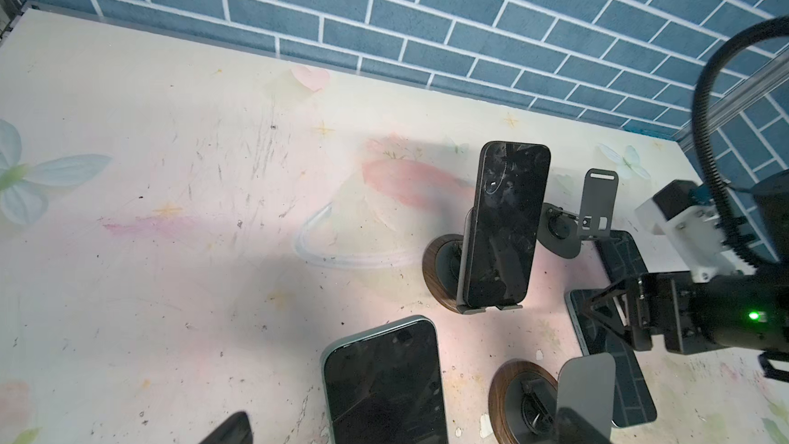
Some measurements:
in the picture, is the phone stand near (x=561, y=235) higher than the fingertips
Yes.
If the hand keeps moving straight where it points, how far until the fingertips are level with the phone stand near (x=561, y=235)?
Still 336 millimeters.
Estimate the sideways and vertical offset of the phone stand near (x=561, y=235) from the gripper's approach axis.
Move the gripper 239 millimeters right and 97 millimeters down.
